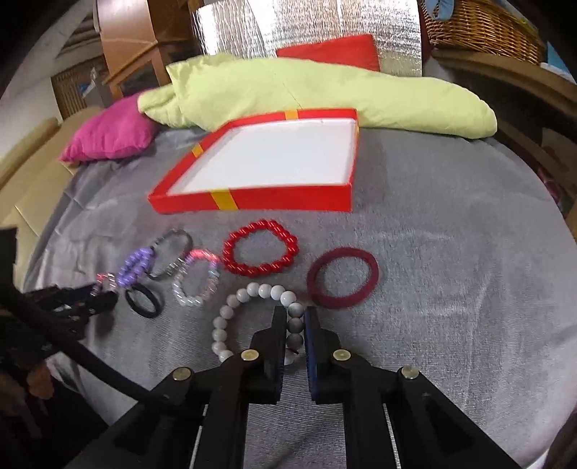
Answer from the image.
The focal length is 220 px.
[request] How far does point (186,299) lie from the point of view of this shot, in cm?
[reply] 16.1 cm.
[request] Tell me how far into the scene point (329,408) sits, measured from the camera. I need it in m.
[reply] Close to 0.102 m.
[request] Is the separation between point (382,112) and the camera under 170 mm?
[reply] No
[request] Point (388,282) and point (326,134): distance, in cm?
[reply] Looks like 27.9 cm.
